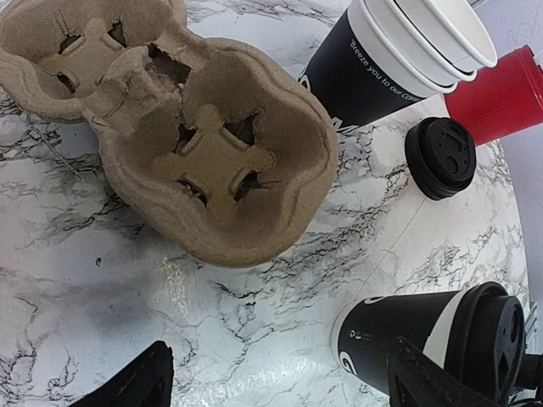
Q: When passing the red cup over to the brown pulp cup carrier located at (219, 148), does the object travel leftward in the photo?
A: Yes.
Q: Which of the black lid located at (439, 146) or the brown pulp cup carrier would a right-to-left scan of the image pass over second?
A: The brown pulp cup carrier.
